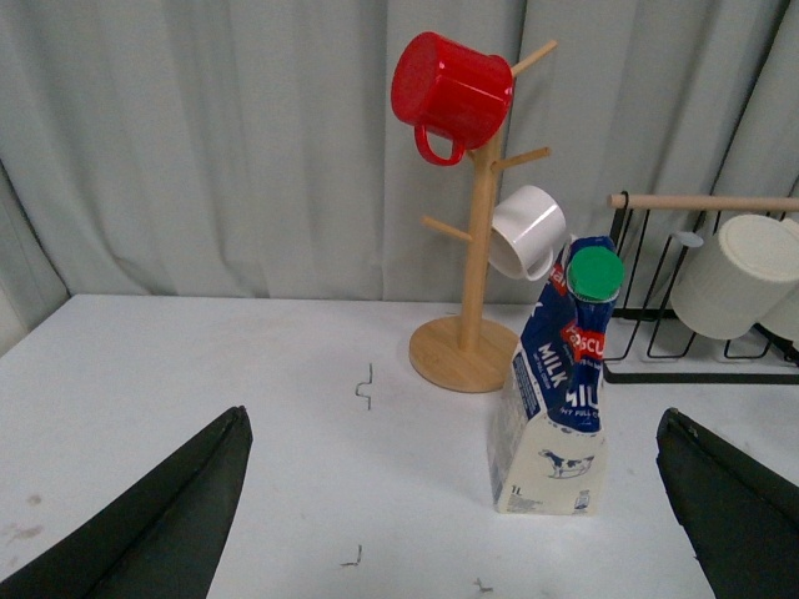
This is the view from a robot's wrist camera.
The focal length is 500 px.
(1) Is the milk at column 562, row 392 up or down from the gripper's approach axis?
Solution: down
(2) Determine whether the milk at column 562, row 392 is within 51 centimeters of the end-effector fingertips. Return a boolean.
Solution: true
